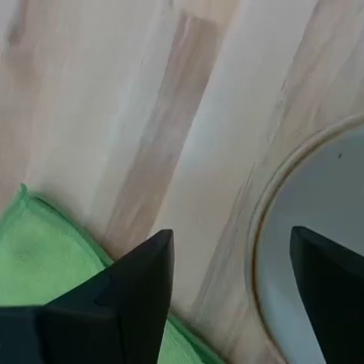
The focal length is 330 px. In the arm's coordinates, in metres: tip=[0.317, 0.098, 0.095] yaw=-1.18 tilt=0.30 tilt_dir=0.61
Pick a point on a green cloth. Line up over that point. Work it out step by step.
Green cloth: pixel (26, 257)
Spot straight below the gripper: (227, 205)
Offset right in the image ~ -0.129 m
Offset up in the image ~ -0.032 m
Image right, in the arm's axes = (cos(yaw), sin(yaw)) = (cos(-1.18), sin(-1.18)) = (0.381, -0.925)
Image up, in the arm's axes = (-sin(yaw), cos(yaw)) = (0.925, 0.381)
Move = offset right * image right + offset up * image up = -0.129 * (0.381, -0.925) + (-0.032) * (0.925, 0.381) = (-0.079, 0.107) m
Goal = tip + move = (0.317, 0.098) + (-0.079, 0.107) = (0.238, 0.205) m
Length of the move = sqrt((-0.079)**2 + 0.107**2) = 0.133 m
Lined up before moving (within 0.02 m)? 0.133 >= 0.02, so no
